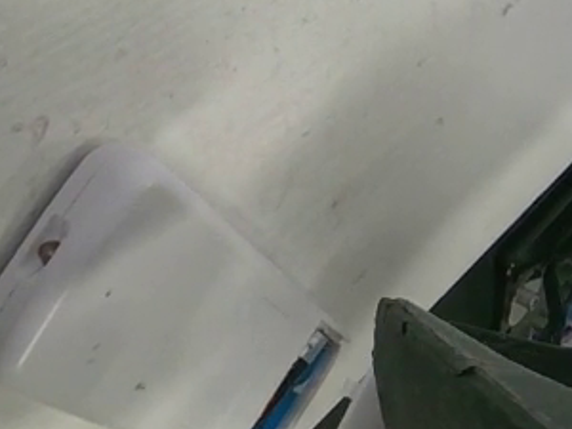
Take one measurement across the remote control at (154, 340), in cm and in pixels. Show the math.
Actual size: about 5.2 cm
Opposite edges: (101, 424), (231, 223)
Size in the image = sqrt((231 - 101)^2 + (424 - 223)^2) = 239 px
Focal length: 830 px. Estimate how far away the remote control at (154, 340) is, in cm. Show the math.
Distance = focal length * actual size / size in the image = 830 * 5.2 / 239 = 18.1 cm
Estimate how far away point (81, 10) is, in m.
0.153
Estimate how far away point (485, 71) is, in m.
0.282
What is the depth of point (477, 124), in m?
0.294
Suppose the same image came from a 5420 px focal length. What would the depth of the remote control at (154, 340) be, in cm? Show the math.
Distance = focal length * actual size / size in the image = 5420 * 5.2 / 239 = 117.9 cm
